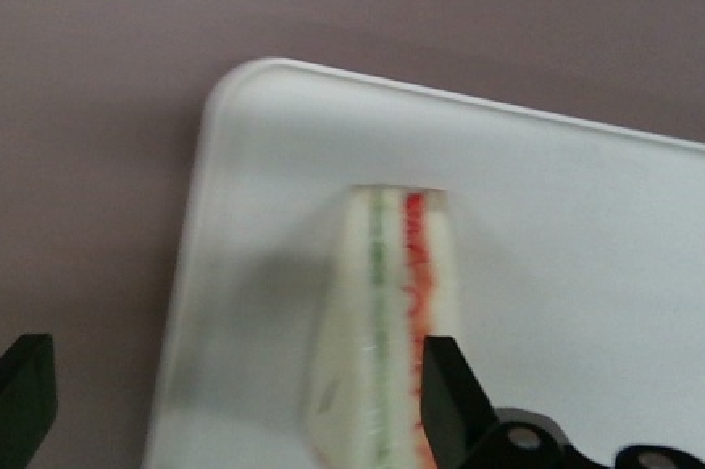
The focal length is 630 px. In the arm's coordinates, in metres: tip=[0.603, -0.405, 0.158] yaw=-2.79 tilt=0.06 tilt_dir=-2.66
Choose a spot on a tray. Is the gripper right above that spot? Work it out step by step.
Tray: pixel (609, 216)
Where the gripper would land: (245, 198)
Offset right in the image ≈ 0.193 m
Offset up in the image ≈ -0.016 m
Image right, in the arm's axes = (cos(yaw), sin(yaw)) = (cos(-2.79), sin(-2.79)) = (-0.939, -0.344)
Image up, in the arm's axes = (-sin(yaw), cos(yaw)) = (0.344, -0.939)
Move = offset right * image right + offset up * image up = 0.193 * (-0.939, -0.344) + (-0.016) * (0.344, -0.939) = (-0.187, -0.051) m
Goal = tip + move = (0.603, -0.405) + (-0.187, -0.051) = (0.416, -0.456) m
Length of the move = sqrt((-0.187)^2 + (-0.051)^2) = 0.194 m
Lined up (within 0.02 m)? 0.194 >= 0.02, so no
